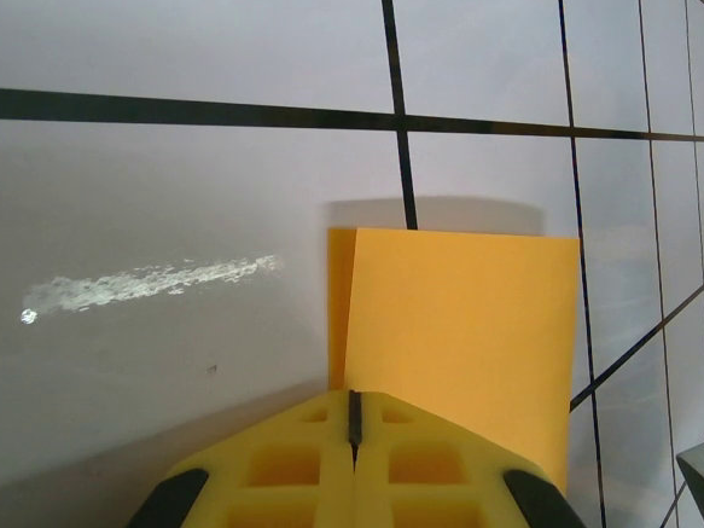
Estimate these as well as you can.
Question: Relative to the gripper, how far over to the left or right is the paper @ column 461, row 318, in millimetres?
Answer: 26 millimeters right

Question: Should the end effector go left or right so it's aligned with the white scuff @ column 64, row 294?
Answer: left

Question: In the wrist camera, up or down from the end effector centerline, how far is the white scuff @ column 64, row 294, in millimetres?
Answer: 37 millimeters up

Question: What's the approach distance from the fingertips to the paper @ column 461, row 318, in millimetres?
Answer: 28 millimeters

